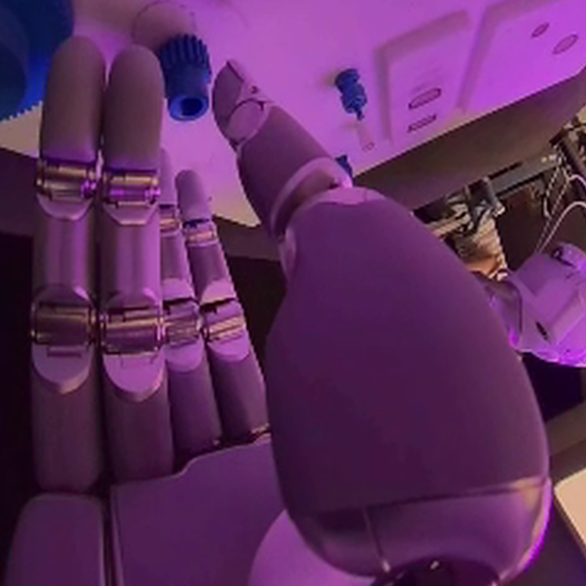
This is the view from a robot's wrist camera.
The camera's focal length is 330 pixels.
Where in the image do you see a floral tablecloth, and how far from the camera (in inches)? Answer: No floral tablecloth in view.
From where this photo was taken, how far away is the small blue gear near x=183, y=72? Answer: 3.8 inches.
